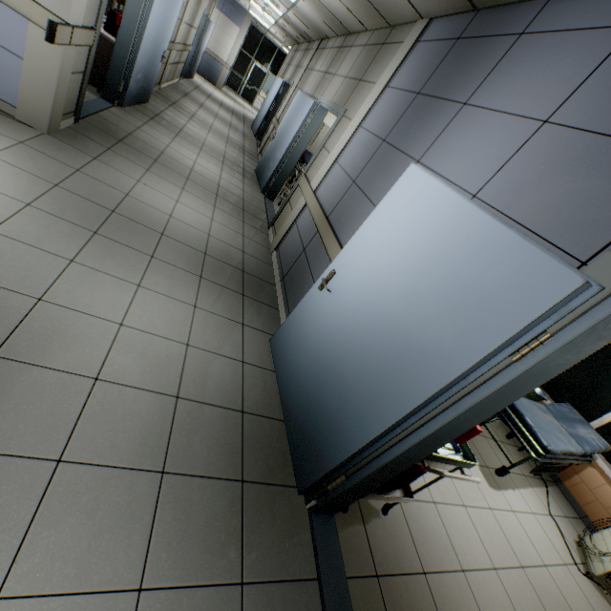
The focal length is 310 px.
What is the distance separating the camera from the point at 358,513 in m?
2.31

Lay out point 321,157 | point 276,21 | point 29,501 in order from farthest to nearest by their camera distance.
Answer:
point 276,21
point 321,157
point 29,501

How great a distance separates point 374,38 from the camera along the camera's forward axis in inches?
180

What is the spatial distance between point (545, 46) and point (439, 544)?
12.1ft

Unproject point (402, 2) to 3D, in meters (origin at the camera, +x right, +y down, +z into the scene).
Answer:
(1.07, -3.35, 3.38)

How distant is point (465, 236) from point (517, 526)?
366 cm

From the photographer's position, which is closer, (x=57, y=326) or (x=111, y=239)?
(x=57, y=326)

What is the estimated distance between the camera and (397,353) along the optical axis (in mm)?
1795

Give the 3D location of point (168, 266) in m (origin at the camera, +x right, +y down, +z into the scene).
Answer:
(-1.38, -0.39, 3.07)

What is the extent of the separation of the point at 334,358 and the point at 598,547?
4.37 m

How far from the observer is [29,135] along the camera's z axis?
10.8 feet

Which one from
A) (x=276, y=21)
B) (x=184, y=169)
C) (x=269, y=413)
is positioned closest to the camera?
(x=269, y=413)

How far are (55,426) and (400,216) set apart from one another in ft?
7.88

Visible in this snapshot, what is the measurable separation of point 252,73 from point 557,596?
873 inches

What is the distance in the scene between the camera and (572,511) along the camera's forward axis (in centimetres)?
451

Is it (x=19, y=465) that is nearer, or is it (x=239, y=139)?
(x=19, y=465)

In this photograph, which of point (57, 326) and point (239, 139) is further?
point (239, 139)

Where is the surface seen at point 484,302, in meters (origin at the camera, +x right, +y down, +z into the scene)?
(0.87, -0.02, 1.48)

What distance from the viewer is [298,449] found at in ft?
7.34

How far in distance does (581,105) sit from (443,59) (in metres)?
1.75

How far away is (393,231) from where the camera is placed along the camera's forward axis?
2.14 m

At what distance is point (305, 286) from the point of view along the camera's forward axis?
342 cm

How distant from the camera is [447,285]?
65.7 inches
